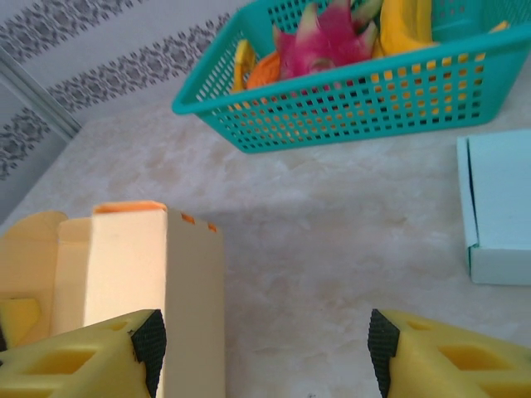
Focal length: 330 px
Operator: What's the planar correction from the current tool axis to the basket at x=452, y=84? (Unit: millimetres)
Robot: Adjust 151 millimetres to the right and 44 millimetres up.
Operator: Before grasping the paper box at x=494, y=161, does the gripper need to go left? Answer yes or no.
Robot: No.
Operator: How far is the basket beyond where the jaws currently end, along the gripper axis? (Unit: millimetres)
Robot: About 207 millimetres.
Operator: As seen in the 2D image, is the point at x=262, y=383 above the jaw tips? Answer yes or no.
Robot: No.
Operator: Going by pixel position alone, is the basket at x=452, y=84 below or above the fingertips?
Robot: In the camera image, the basket at x=452, y=84 is above the fingertips.
